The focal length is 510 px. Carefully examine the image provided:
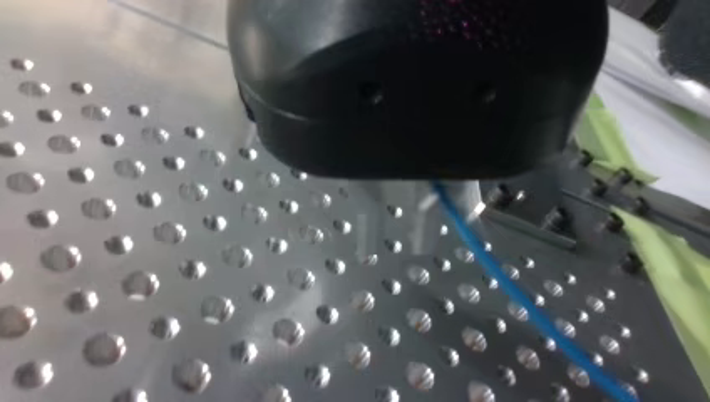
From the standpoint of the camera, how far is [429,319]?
16.3 cm

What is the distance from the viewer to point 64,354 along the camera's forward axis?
0.111 m

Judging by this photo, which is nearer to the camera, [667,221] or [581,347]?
[581,347]

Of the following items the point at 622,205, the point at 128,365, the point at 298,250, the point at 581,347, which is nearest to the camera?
the point at 128,365

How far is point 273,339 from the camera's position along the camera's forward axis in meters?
0.135

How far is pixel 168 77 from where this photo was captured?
0.201 meters

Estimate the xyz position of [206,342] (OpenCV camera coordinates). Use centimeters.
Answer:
(-3.8, 3.1, 12.6)

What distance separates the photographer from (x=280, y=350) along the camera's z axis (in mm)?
133

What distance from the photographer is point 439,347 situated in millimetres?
156

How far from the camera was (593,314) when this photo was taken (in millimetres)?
201

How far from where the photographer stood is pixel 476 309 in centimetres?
17.6

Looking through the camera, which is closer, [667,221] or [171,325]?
[171,325]

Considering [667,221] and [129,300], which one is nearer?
[129,300]

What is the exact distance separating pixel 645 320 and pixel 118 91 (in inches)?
8.89

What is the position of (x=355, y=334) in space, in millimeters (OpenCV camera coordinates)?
(-1, 34, 146)

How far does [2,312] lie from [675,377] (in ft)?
0.715

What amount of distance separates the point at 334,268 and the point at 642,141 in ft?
1.061

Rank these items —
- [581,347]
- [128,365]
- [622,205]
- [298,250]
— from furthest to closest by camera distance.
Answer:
[622,205] → [581,347] → [298,250] → [128,365]

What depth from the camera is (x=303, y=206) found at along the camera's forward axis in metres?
0.178

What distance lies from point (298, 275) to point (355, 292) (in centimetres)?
1.9

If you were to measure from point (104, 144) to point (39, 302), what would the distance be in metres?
0.062

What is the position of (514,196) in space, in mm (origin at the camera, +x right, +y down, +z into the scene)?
(71, -9, 235)
